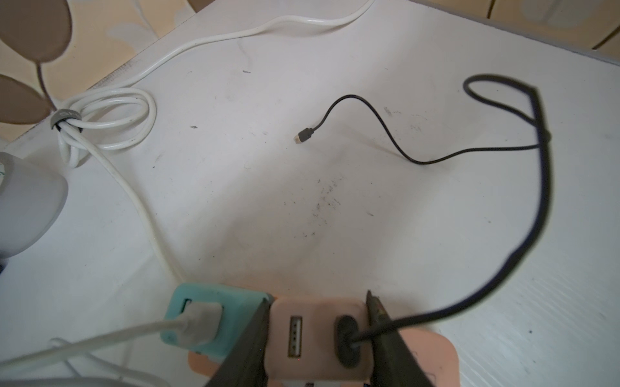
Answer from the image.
Between the peach adapter at (315, 335) and point (413, 253), the one that comes first in depth is the peach adapter at (315, 335).
Between point (318, 374) and point (236, 207), the one that comes first in depth is point (318, 374).
Looking through the camera, point (62, 114) is about 26.6 centimeters away.
Relative to the camera, point (71, 145) sits at a depth of 27.0 centimeters.
Along the camera's viewing axis, point (305, 371) is 7.6 centimeters out.
The distance of point (457, 69) from the peach adapter at (315, 335) is about 29.8 centimeters.
The camera is separated from point (457, 69) by 25.1 centimeters.
